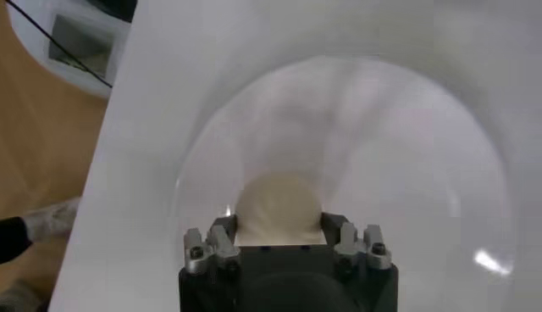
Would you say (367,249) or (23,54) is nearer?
(367,249)

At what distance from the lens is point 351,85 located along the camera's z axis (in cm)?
25.5

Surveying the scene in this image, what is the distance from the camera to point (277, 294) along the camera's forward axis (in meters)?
0.12

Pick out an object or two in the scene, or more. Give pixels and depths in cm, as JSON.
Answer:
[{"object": "floor", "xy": [34, 152], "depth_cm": 100.6}, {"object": "plate", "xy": [389, 144], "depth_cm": 26.9}]

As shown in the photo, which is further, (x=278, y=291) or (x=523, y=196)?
(x=523, y=196)

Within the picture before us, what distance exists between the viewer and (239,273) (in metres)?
0.14

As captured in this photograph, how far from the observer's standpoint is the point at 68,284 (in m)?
0.27

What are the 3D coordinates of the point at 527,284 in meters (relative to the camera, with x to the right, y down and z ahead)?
(0.259, 0.125, 0.282)

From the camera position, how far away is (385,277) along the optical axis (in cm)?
14.1

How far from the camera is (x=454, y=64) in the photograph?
27.8cm

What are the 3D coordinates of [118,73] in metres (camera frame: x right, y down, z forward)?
(-0.150, -0.085, 0.268)

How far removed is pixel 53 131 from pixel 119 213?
3.258 ft

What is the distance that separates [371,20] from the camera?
27.5cm

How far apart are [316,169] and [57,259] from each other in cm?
119.0

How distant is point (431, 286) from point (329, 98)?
0.21 metres

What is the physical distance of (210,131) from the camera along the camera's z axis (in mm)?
247

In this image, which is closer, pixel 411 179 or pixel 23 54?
pixel 411 179

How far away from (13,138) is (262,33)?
1.19m
